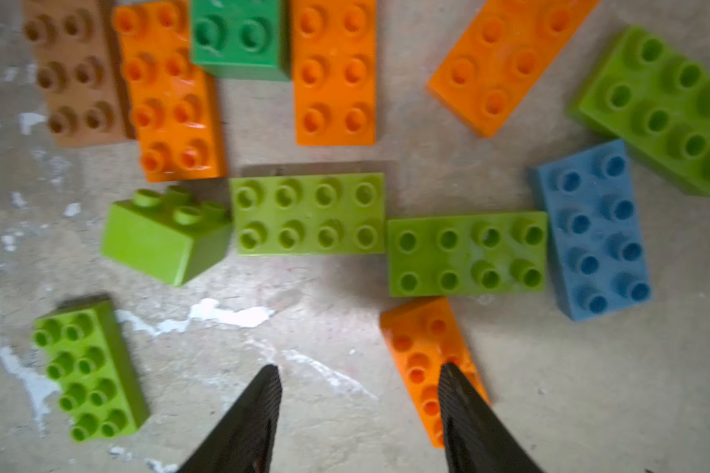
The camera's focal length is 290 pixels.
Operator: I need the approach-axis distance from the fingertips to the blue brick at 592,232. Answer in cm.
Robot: About 3.7 centimeters along the axis.
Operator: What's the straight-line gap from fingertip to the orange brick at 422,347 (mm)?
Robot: 40 millimeters.
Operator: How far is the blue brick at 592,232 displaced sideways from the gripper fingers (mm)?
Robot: 93 millimeters to the right, roughly.
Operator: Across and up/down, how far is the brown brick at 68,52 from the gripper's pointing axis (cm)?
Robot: In gripper coordinates, pointing the fingers straight at the brown brick at 68,52 calls for a shift of 11.8 centimeters to the left and 9.2 centimeters up.
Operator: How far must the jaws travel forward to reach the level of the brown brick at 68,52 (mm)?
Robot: 67 millimeters ahead.
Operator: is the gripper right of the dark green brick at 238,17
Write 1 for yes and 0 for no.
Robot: 1
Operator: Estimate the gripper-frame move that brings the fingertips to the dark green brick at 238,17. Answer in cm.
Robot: Go 4.3 centimeters to the left, 10.1 centimeters up and 5.6 centimeters forward.
